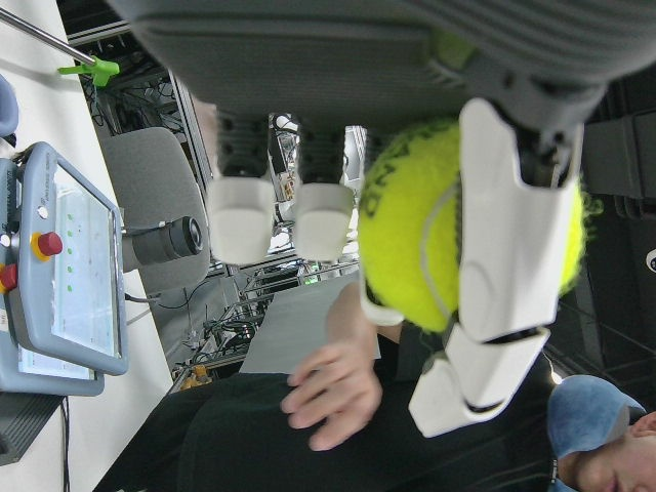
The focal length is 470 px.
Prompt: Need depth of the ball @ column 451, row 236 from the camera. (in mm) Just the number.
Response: 107

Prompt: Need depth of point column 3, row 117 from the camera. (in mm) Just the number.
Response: 659

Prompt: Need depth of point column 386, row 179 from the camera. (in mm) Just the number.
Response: 113

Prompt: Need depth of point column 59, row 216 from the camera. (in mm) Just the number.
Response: 639

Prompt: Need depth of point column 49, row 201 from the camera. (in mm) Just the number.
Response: 622

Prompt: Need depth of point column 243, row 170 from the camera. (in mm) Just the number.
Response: 141

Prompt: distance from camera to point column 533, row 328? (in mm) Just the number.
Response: 96

